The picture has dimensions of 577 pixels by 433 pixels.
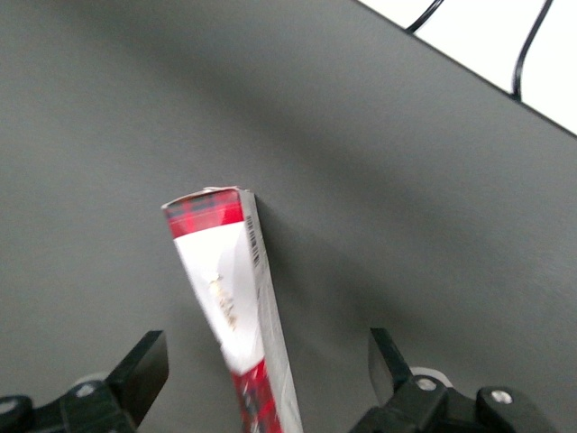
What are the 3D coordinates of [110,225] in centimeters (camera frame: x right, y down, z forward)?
(-14.4, 0.4, 27.8)

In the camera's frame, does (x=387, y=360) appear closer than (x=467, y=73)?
Yes

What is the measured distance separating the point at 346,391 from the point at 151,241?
7.82 inches

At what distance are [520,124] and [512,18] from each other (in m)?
0.077

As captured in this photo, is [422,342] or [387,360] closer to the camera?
[387,360]

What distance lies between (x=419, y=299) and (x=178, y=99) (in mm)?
247

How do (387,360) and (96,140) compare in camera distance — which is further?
(96,140)

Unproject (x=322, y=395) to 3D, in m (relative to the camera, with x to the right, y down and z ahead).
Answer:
(0.025, 0.141, 0.281)

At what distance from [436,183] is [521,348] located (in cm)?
15.1

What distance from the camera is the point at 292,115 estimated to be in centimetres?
27.2

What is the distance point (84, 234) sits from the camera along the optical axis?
278 millimetres

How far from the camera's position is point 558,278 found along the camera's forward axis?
27.8 centimetres

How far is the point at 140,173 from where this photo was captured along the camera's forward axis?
275 millimetres

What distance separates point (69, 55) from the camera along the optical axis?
27.2cm

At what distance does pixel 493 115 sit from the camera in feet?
0.882

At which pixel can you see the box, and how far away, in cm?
[236, 299], 17.0 cm

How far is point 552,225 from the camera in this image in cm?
27.4

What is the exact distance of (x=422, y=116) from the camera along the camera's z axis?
0.270 meters
